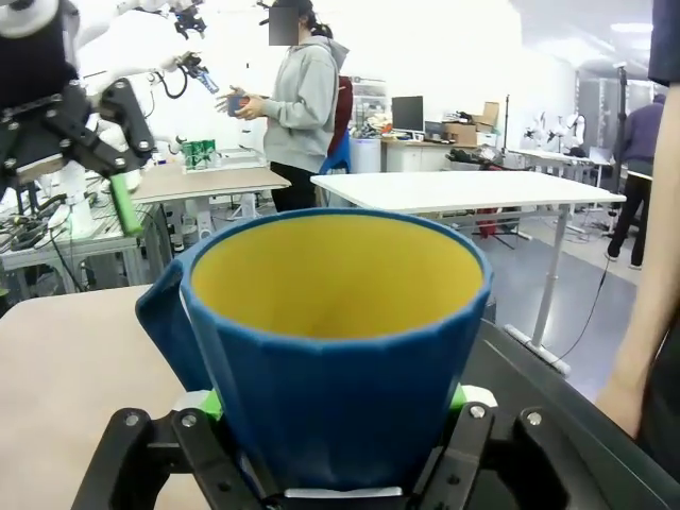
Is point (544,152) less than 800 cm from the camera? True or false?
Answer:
True
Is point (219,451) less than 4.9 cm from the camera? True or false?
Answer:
False
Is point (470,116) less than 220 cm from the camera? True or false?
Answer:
False
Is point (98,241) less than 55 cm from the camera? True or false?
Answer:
False
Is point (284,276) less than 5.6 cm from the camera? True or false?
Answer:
False
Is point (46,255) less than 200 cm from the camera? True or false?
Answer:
True
